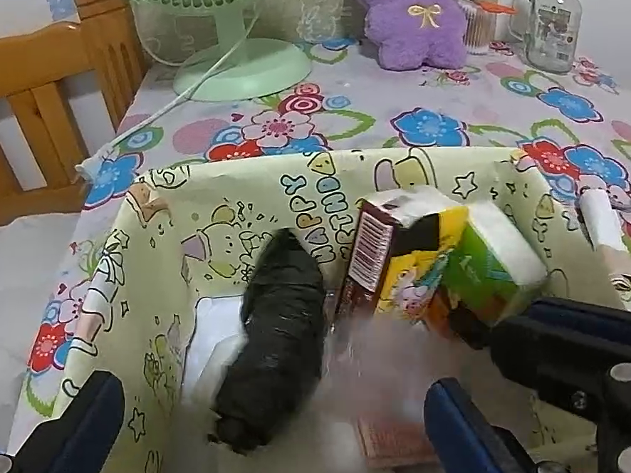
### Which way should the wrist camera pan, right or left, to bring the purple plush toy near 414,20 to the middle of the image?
Right.

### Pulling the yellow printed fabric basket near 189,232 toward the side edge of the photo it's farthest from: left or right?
Right.

